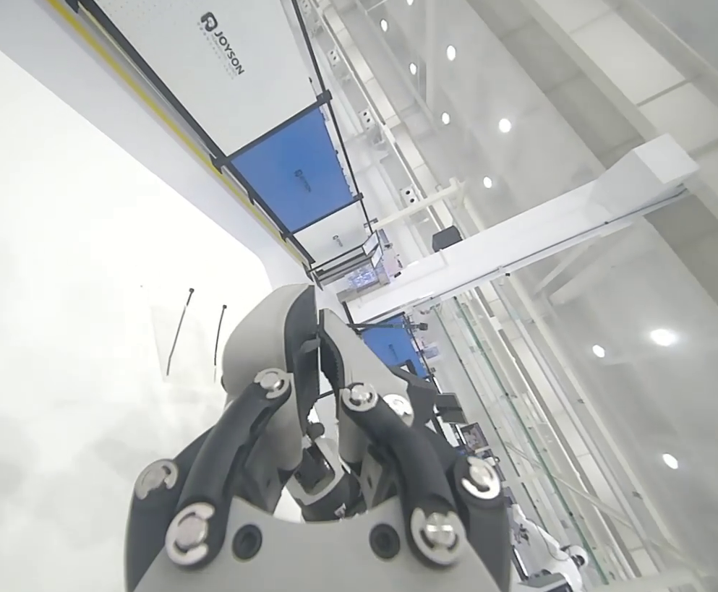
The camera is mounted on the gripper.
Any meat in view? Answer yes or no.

No

Point column 502, row 180 — depth? Use m.

3.91 m

From where this photo was taken, how far away is the strap at column 311, row 350? Use m.

0.12 m

